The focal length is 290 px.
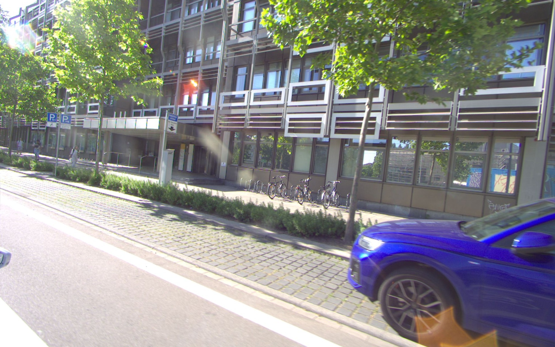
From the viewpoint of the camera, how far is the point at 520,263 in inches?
102

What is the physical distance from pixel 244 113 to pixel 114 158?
17102mm

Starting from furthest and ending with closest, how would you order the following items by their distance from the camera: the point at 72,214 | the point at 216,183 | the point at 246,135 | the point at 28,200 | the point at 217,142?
the point at 217,142
the point at 246,135
the point at 216,183
the point at 28,200
the point at 72,214

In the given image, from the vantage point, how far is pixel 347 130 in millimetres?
13826

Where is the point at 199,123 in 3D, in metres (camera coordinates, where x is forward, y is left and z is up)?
(21.99, 6.14, 4.27)

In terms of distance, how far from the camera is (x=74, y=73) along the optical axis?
1079 centimetres

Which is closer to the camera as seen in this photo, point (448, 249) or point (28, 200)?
point (448, 249)

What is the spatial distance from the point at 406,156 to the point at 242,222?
8.38 metres

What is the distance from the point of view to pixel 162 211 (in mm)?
8303

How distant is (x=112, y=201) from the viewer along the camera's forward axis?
9.27 m

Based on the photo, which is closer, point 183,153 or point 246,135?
point 246,135

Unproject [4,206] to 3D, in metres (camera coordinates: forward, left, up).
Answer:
(6.97, 6.69, -0.58)

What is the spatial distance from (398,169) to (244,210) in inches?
316

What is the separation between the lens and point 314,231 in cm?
666

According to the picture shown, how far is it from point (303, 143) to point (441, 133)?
6.57 m

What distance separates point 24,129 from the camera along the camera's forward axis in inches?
1599

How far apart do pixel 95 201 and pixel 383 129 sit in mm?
10852

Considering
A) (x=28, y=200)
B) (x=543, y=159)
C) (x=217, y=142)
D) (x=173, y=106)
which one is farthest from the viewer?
(x=173, y=106)

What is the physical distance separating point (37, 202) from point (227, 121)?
11.7 metres

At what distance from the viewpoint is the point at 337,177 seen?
46.1 ft

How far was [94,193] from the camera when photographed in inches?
410

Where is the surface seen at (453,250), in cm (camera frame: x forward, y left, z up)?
(283, -174, -66)

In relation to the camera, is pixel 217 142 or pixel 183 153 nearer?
pixel 217 142
